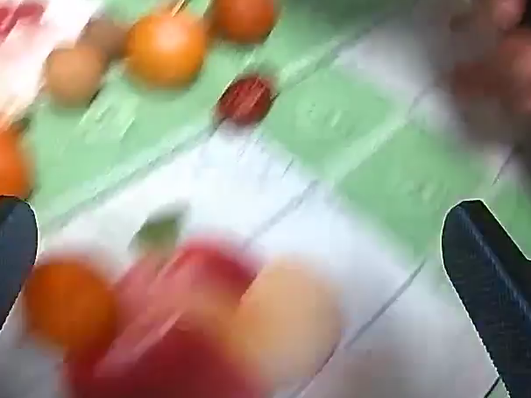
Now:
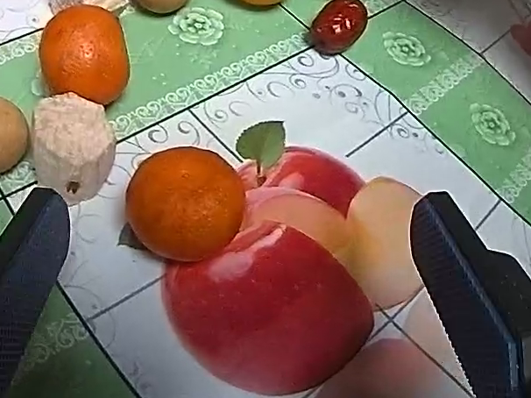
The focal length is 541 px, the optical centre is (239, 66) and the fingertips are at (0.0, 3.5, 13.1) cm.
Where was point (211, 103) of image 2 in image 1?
[113, 198]
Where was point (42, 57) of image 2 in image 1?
out of view
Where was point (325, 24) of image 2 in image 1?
[227, 104]
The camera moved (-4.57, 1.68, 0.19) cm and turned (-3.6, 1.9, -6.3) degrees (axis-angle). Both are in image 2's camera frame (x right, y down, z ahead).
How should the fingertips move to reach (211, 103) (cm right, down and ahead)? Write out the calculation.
Match in image 1: (113, 198)
Lens distortion: small
With the camera's turn undone = (113, 198) rotated by (3.6, -1.9, 6.3) degrees = (84, 148)
Disparity in x = 84 - 211 = -127 px
Pixels from centre = 84 - 239 = -155 px
Depth = (focal length * move right - pixels from centre * move ahead) / disparity = (541 * (-4.57) - (-155) * 0.19) / (-127) = (-2472.37 - (-29.45)) / (-127) = -2442.92 / (-127) = 19.2 cm
Right of the camera = (x - centre x) * depth / focal length = (211 - 239) * 19.2 / 541 = -1.0 cm
Down from the camera = (y - centre y) * depth / focal length = (103 - 66) * 19.2 / 541 = 1.3 cm
Offset = (right, down, depth) - fingertips = (-1.0, 1.3, 19.2) - (0.0, 3.5, 13.1) = (-1.0, -2.2, 6.1) cm
If I closed now, would that point be between the fingertips? no
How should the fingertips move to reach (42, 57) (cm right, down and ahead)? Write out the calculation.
Match in image 1: out of view, so can't triangulate
Depth by eye ≈ 15.7 cm
Right of the camera ≈ -6.0 cm
Down from the camera ≈ -0.3 cm
Offset = (right, down, depth) - fingertips = (-6.0, -0.3, 15.7) - (0.0, 3.5, 13.1) = (-6.0, -3.8, 2.6) cm
If I closed now, would that point be between the fingertips? no
